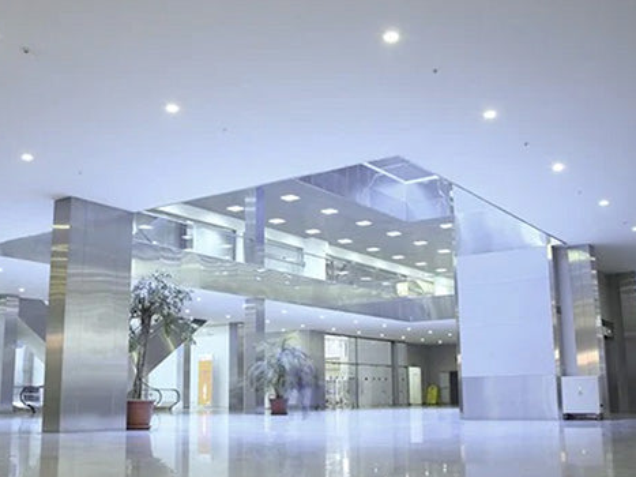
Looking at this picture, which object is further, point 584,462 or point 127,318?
point 127,318

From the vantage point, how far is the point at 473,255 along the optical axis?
66.3 feet

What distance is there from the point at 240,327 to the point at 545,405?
19737 mm

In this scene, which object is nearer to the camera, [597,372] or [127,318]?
[127,318]

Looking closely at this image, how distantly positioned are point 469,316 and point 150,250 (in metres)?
9.37

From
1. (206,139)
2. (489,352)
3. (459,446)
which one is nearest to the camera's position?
(459,446)

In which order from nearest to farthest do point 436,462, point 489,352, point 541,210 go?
point 436,462, point 541,210, point 489,352

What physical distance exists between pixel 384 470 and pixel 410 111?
567cm

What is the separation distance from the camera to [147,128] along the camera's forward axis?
1080 centimetres

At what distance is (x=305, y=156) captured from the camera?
12.1 meters

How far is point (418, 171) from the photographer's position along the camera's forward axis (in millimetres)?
21101

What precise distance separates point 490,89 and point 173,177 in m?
6.21

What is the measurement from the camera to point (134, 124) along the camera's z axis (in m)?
10.6

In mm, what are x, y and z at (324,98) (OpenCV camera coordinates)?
(86, -1918, 9802)

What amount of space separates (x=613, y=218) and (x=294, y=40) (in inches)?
462

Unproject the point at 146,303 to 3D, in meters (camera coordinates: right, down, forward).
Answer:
(-3.92, 1.47, 16.09)

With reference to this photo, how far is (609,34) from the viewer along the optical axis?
326 inches

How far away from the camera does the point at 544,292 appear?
19276 mm

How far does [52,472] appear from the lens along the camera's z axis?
20.4 ft

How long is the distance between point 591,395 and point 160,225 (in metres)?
12.2

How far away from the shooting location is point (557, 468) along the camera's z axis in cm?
653

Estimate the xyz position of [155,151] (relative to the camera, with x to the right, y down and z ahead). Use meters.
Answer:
(-2.72, -1.45, 11.83)

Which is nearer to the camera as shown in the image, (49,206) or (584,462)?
(584,462)
